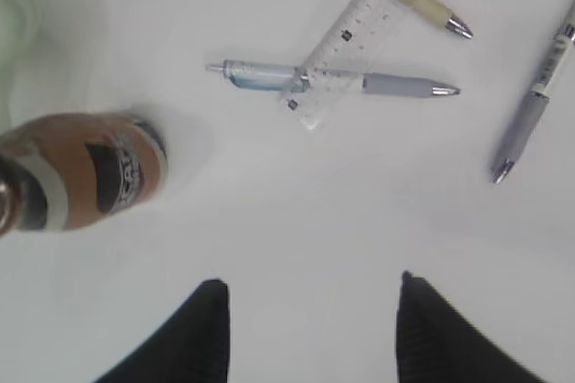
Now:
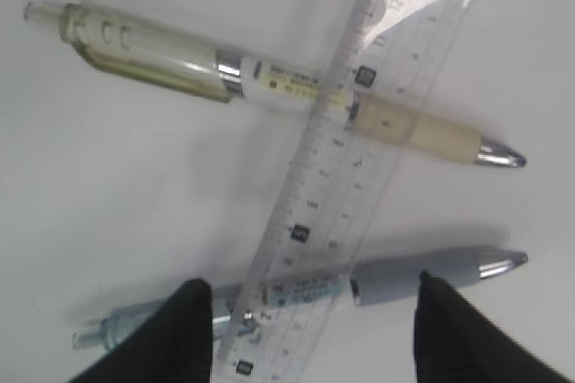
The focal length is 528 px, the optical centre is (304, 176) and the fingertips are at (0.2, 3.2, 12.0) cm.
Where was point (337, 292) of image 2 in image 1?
[354, 76]
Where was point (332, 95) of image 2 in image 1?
out of view
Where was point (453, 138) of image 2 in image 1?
[437, 6]
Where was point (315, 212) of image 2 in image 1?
[357, 26]
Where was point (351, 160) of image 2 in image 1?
[384, 3]
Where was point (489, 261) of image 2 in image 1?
[439, 87]
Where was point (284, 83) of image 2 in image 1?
out of view
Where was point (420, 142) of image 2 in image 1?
[420, 6]
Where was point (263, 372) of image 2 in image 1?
[301, 110]
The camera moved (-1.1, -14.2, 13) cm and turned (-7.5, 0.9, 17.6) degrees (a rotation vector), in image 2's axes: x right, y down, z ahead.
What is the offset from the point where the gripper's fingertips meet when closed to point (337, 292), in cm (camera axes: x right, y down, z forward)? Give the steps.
Same point in image 1: (354, 76)
Lens distortion: small
Without the rotation = (354, 76) rotated by (7.5, -0.9, -17.6) degrees = (303, -6)
Disparity in y = -6 - 292 = -298 px
Pixels from centre = -6 - 176 = -182 px
Depth = (focal length · move down - pixels from centre · move ahead) / disparity = (528 · (-14.2) - (-182) · 13) / (-298) = (-7497.6 - (-2366)) / (-298) = -5131.6 / (-298) = 17.2 cm
Right of the camera = (x - centre x) · depth / focal length = (337 - 304) · 17.2 / 528 = 1.1 cm
Down from the camera = (y - centre y) · depth / focal length = (292 - 176) · 17.2 / 528 = 3.8 cm
Offset = (right, down, depth) - fingertips = (1.1, 3.8, 17.2) - (0.2, 3.2, 12.0) = (0.9, 0.6, 5.2) cm
Between the fingers? no
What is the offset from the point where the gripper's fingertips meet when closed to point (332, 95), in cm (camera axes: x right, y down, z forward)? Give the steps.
Same point in image 1: out of view, so can't triangulate
Depth ≈ 15.2 cm
Right of the camera = (x - centre x) · depth / focal length = (332 - 304) · 15.2 / 528 = 0.8 cm
Down from the camera = (y - centre y) · depth / focal length = (95 - 176) · 15.2 / 528 = -2.3 cm
Offset = (right, down, depth) - fingertips = (0.8, -2.3, 15.2) - (0.2, 3.2, 12.0) = (0.6, -5.5, 3.2) cm
Between the fingers? no
